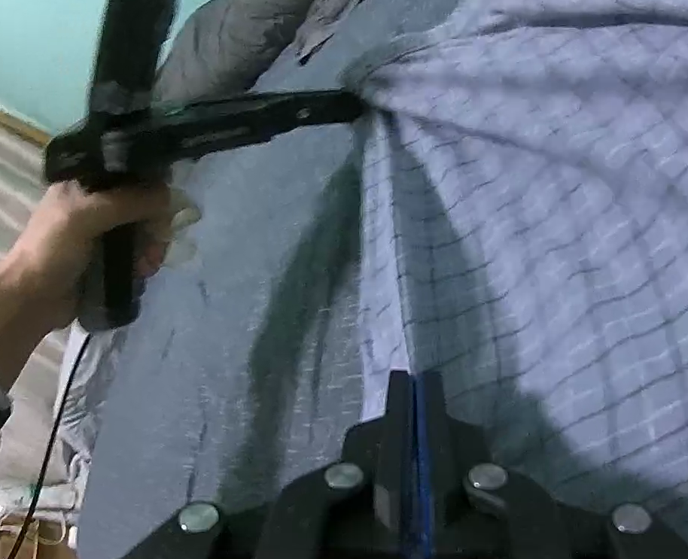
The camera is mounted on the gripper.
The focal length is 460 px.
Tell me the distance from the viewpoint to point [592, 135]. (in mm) 140 mm
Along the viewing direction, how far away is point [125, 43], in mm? 198 mm
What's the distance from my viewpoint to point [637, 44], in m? 0.124 m
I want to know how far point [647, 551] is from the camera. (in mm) 54 mm
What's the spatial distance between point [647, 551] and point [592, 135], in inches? 5.4 in
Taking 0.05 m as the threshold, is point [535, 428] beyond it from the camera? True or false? true
